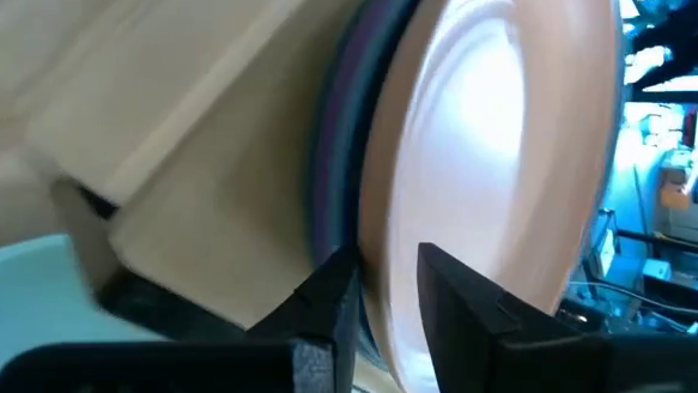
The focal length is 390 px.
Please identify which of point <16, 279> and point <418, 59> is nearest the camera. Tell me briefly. Point <418, 59>, I think.
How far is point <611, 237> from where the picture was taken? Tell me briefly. Looks like 3.341 m.
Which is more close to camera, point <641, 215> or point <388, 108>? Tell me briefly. Point <388, 108>.
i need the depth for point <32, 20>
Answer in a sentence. It's about 0.205 m away.
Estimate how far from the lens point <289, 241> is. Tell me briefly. Maybe 0.153 m.
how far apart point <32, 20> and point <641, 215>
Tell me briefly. Somewhere around 4.378 m.
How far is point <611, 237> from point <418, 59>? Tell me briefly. Around 3.986 m.
